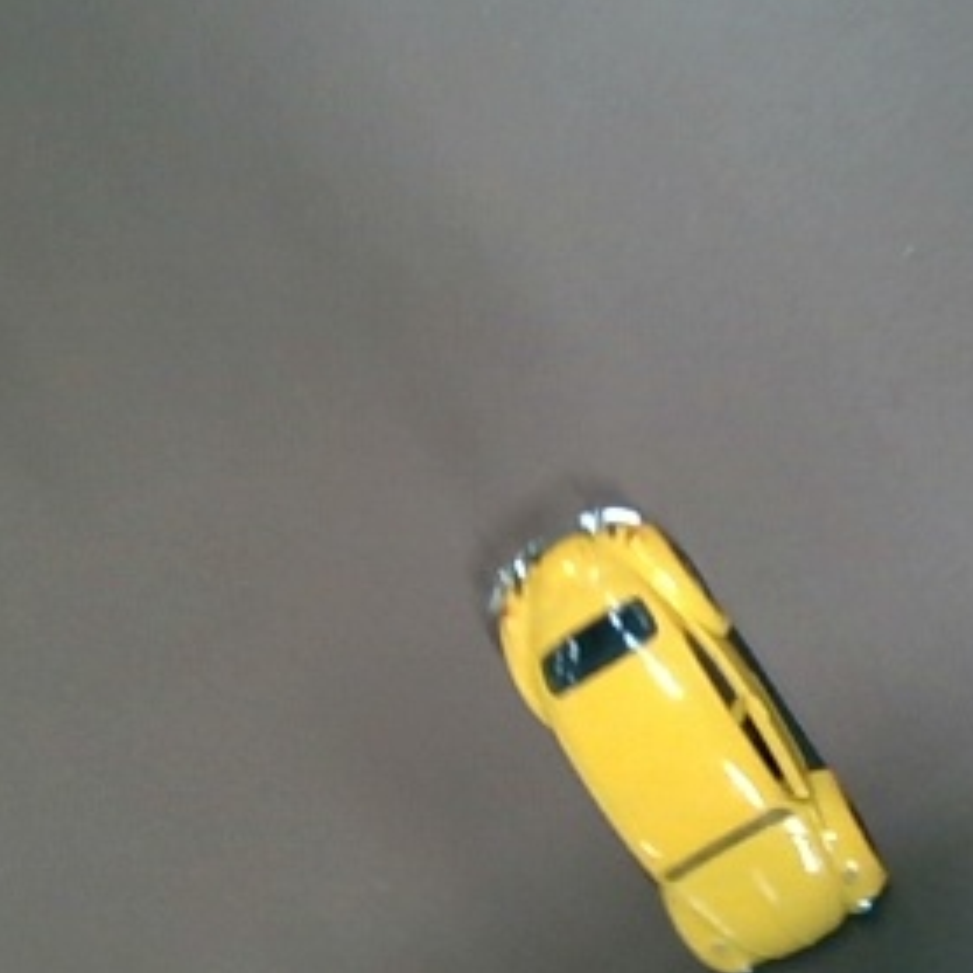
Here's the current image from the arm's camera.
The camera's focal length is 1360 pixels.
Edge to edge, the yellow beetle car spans 4.4 centimeters.
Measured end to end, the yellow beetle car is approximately 10.7 centimeters.
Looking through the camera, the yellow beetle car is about 28.1 centimeters away.
